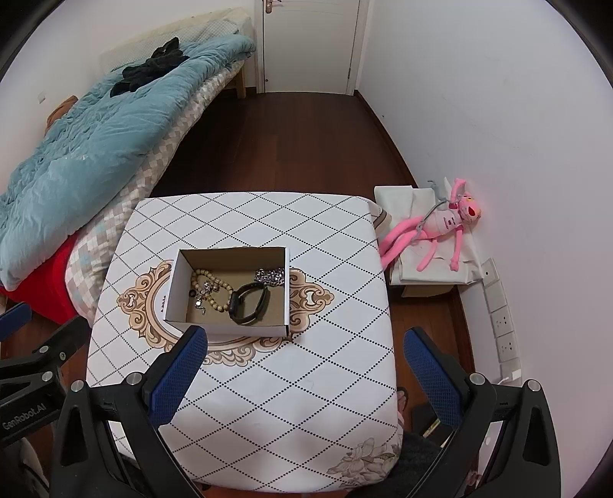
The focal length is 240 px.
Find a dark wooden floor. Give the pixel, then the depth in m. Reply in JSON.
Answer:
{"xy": [306, 145], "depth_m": 1.352}

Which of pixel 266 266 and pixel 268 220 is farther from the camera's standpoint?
pixel 268 220

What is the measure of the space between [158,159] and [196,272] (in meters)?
0.49

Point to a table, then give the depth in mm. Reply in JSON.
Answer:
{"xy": [267, 402], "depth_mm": 301}

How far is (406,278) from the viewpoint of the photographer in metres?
0.69

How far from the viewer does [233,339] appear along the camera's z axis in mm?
346

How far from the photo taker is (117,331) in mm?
326

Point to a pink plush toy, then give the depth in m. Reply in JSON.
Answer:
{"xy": [437, 226], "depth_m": 0.742}

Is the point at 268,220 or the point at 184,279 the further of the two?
the point at 268,220

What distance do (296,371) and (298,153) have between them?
127.1 centimetres

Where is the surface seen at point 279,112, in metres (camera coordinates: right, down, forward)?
(-0.193, -1.161, 1.589)

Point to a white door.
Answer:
[310, 41]

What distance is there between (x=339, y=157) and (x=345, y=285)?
3.721ft

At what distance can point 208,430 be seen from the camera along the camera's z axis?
26.8cm

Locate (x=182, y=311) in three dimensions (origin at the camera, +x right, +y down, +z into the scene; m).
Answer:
(-0.198, 0.081, 0.340)

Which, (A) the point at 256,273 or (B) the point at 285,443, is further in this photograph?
(A) the point at 256,273

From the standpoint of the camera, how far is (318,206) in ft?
1.61

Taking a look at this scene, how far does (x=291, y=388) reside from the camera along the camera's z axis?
12.39 inches

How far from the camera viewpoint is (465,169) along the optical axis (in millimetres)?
698

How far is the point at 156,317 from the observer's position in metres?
0.35

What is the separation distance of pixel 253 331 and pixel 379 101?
1.80 meters
